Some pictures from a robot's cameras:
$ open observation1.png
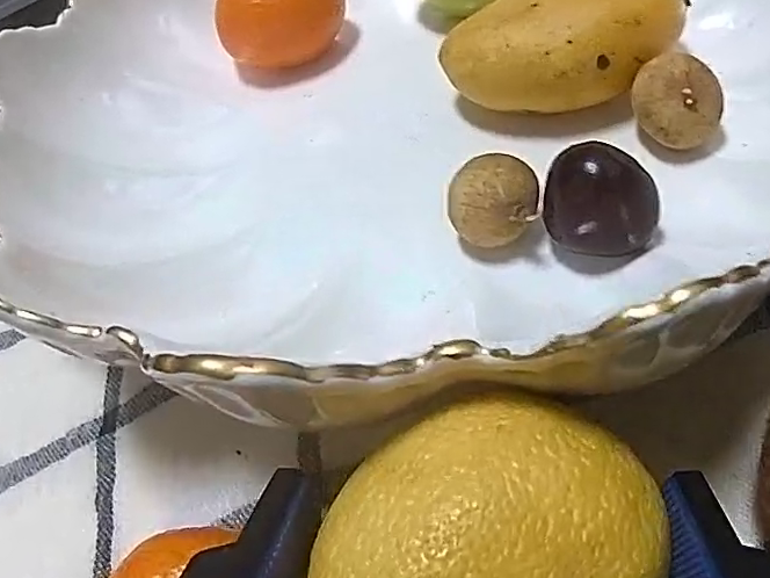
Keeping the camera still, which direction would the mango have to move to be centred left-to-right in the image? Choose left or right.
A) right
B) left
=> B
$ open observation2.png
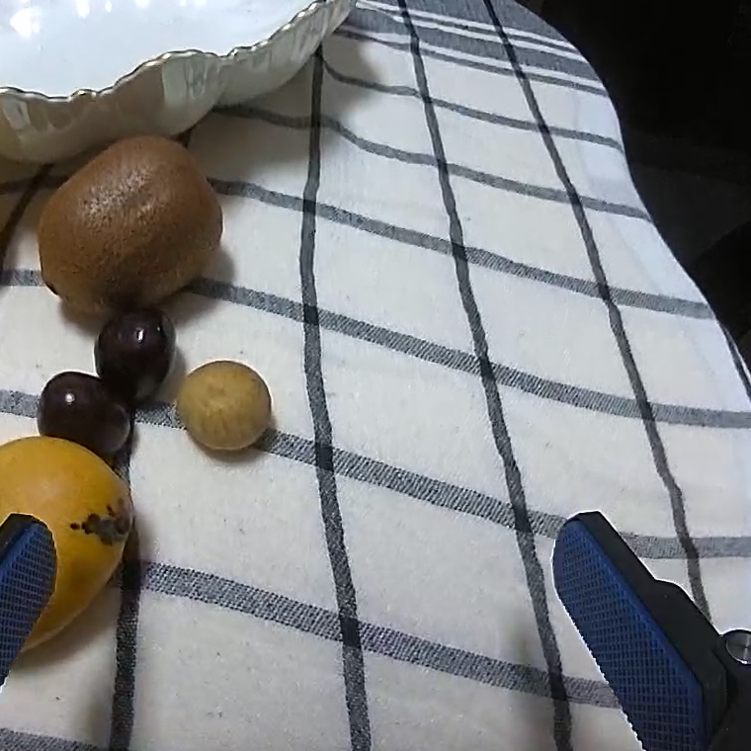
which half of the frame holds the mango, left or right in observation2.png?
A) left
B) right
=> A
